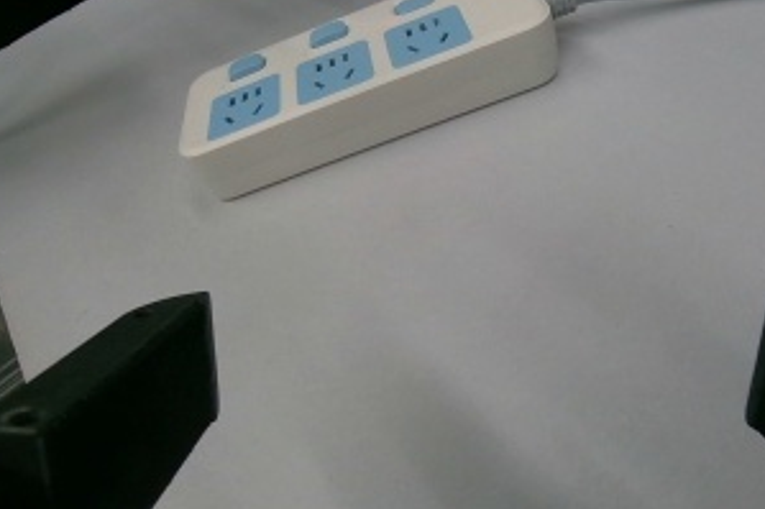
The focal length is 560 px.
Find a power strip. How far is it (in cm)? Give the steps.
Location: (449, 47)
Endpoints: (181, 146), (548, 10)
Apparent size = √((548 − 181)² + (146 − 10)²) = 391 px
Real size ≈ 15.8 cm
Depth = focal length × real size / apparent size = 560 × 15.8 / 391 = 22.6 cm
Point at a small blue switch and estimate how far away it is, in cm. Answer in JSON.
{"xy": [331, 31], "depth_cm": 24.7}
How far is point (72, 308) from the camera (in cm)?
23.9
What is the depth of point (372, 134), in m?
0.231
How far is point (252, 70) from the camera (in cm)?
25.1
